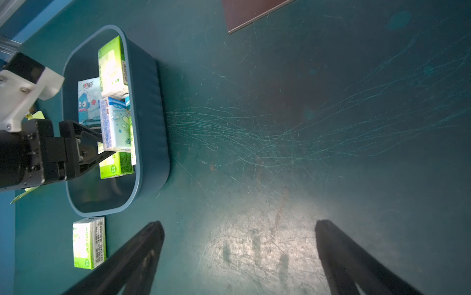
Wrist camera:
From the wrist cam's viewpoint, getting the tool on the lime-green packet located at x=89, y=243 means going down.
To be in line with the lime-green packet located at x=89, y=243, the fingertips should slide 259 mm to the left.
